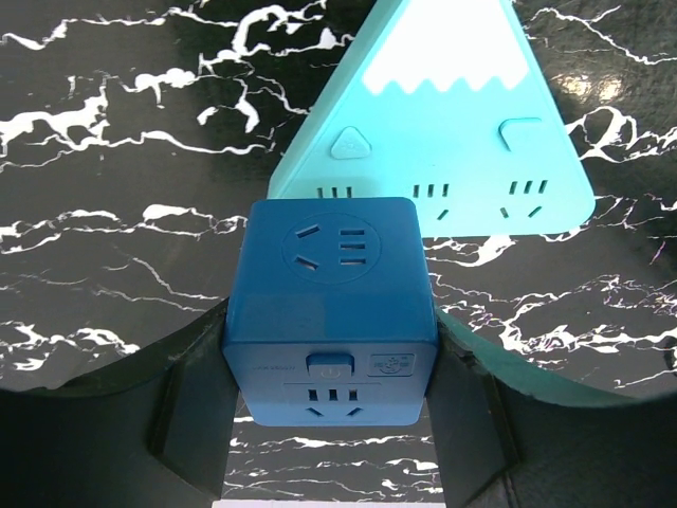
1. Depth of the teal triangular strip seen at (x=444, y=106) from the viewer?
a: 98 millimetres
b: 230 millimetres
c: 150 millimetres
c
2. Depth of the blue cube adapter seen at (x=330, y=286) from the viewer?
a: 120 millimetres
b: 65 millimetres
a
3. Depth of the spot at (x=327, y=483) from the viewer?
a: 1660 millimetres
b: 818 millimetres
c: 199 millimetres
d: 403 millimetres
d
4. Depth of the spot at (x=124, y=251) from the viewer?
a: 513 millimetres
b: 248 millimetres
c: 356 millimetres
b
5. Depth of the spot at (x=189, y=285) from the viewer?
a: 261 millimetres
b: 536 millimetres
a
6. Depth of the spot at (x=281, y=424) from the viewer?
a: 144 millimetres
b: 70 millimetres
c: 49 millimetres
d: 100 millimetres
a
7. Can you tell how far the spot at (x=135, y=218) is from the camera?
a: 234 millimetres
b: 345 millimetres
a
8. From where the camera is, is the spot at (x=225, y=54) the more distant one compared to the spot at (x=329, y=392)?
a: Yes
b: No
a
